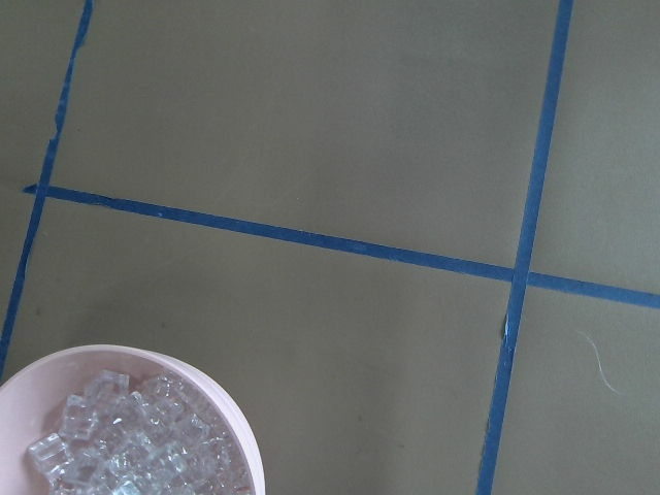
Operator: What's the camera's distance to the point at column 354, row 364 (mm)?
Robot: 364 mm.
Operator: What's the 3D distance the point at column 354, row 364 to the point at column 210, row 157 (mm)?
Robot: 205 mm.
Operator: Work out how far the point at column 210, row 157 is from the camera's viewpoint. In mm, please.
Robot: 397 mm.
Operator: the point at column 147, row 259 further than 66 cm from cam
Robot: No.
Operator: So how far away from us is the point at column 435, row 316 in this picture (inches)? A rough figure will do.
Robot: 14 in.
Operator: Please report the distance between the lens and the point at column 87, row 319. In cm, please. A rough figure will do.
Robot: 40 cm.
